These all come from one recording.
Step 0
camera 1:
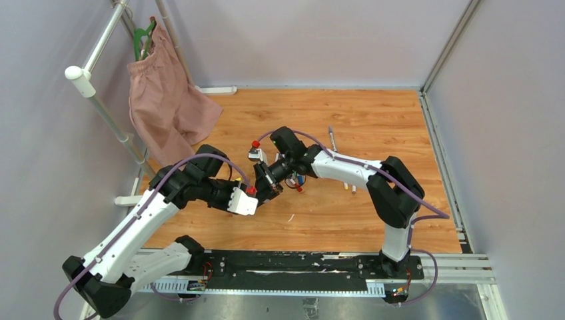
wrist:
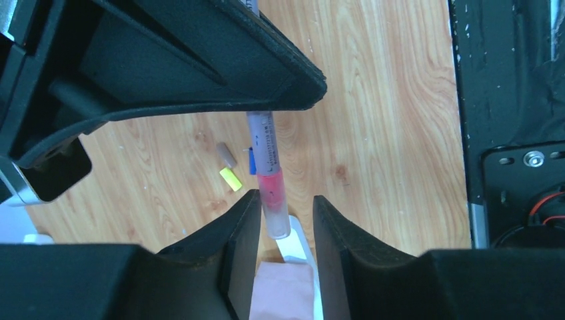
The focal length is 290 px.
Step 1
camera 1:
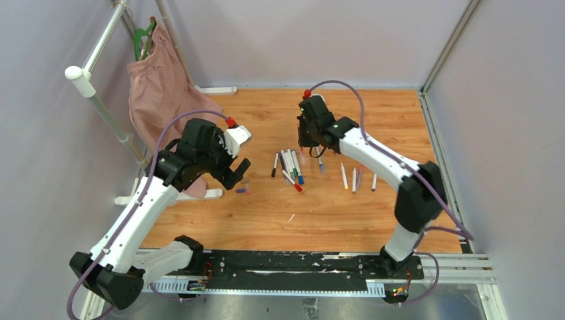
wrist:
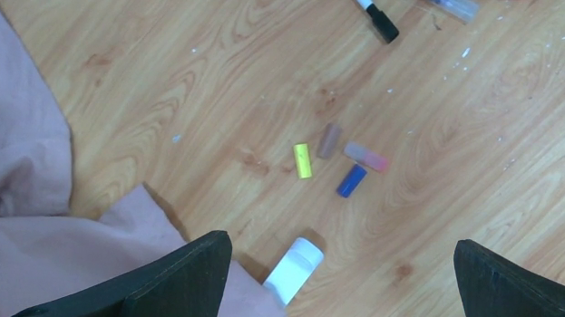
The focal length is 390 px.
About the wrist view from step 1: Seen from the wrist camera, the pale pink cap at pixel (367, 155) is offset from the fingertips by 2.0 cm right.
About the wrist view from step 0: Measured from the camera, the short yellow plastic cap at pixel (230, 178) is 34.5 cm away.
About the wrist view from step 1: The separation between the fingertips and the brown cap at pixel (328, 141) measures 20.4 cm.
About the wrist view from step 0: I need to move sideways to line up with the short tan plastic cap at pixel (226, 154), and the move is 7.5 cm left.
